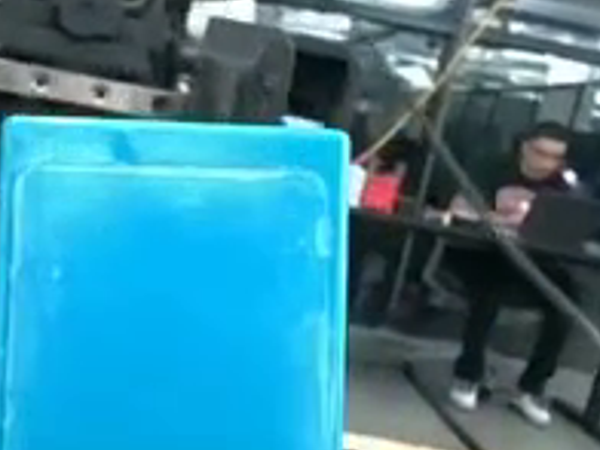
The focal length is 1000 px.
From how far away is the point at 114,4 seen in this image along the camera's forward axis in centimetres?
33.7

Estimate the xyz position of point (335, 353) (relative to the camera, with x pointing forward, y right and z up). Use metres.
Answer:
(0.098, 0.003, -0.012)

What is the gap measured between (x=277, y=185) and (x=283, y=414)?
2.2 cm

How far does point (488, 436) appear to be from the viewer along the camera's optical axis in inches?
143.39

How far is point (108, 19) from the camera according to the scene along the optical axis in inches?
13.06

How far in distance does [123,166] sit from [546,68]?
15.136 ft

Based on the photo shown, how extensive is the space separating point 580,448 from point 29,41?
147.25 inches

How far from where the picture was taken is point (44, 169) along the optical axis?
3.73 inches

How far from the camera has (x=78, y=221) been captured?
9.4cm

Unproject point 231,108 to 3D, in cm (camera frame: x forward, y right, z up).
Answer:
(30.0, -2.1, 3.4)

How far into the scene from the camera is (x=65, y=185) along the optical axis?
0.095 metres

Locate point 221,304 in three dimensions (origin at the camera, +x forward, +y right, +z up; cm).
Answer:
(9.6, -0.8, -0.8)

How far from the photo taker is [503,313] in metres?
4.319

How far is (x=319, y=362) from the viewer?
0.096 metres

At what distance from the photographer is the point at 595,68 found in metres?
4.596

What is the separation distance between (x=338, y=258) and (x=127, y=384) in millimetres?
24
